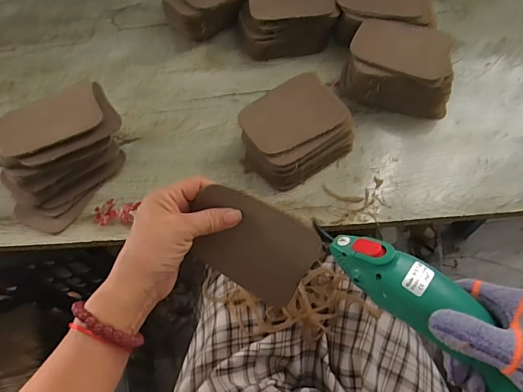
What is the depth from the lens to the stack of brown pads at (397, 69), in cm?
53.0
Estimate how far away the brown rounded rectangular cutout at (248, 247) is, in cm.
35.3
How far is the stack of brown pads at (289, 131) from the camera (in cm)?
49.8
